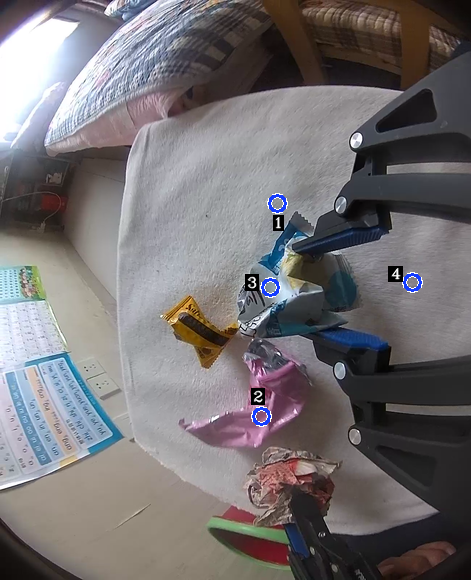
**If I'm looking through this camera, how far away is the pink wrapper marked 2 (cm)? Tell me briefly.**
16.1 cm, roughly.

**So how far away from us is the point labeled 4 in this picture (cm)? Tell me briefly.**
Roughly 12.7 cm.

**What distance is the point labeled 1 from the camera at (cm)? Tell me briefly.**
About 16.9 cm from the camera.

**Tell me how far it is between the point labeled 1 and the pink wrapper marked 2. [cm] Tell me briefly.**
Roughly 17.4 cm.

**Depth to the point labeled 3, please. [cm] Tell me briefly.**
Approximately 11.6 cm.

